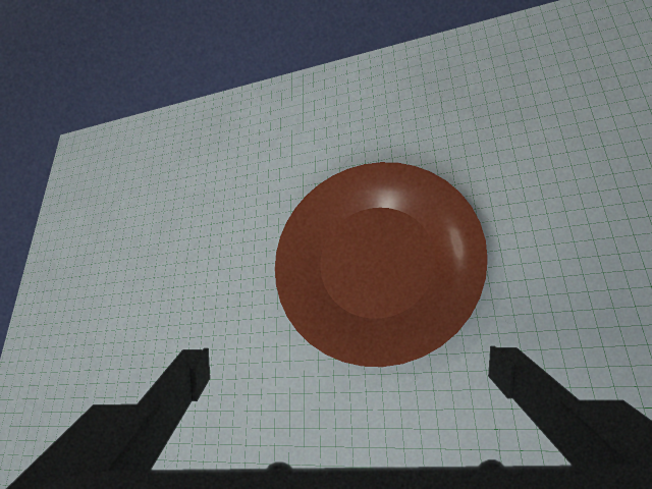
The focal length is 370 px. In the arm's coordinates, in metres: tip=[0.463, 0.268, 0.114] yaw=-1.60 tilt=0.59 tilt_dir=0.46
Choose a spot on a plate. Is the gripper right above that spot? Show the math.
Plate: at (381, 264)
Going straight down, the gripper lands at: (401, 371)
Error right in the picture ≈ -0.010 m
Error up in the picture ≈ 0.087 m
Picture right, in the arm's axes = (cos(yaw), sin(yaw)) = (cos(-1.60), sin(-1.60)) = (-0.029, -1.000)
Picture up, in the arm's axes = (-sin(yaw), cos(yaw)) = (1.000, -0.029)
Move = error right × picture right + error up × picture up = -0.010 × (-0.029, -1.000) + 0.087 × (1.000, -0.029) = (0.087, 0.007) m
Goal = tip + move = (0.463, 0.268) + (0.087, 0.007) = (0.550, 0.275) m
Distance to move = √(0.087² + 0.007²) = 0.087 m
Lined up (within 0.02 m)? 0.087 ≥ 0.02, so no
